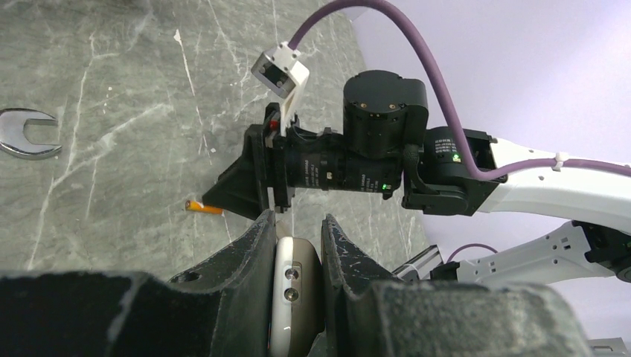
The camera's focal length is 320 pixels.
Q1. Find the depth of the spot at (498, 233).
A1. Approx. 30.3 inches

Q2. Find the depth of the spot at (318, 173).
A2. Approx. 12.2 inches

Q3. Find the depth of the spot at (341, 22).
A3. Approx. 35.2 inches

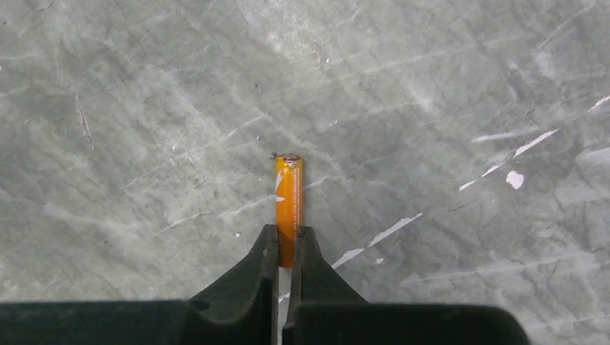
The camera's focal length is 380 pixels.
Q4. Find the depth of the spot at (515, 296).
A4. Approx. 6.1 inches

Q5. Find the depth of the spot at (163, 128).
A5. Approx. 5.8 inches

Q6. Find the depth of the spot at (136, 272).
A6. Approx. 6.3 inches

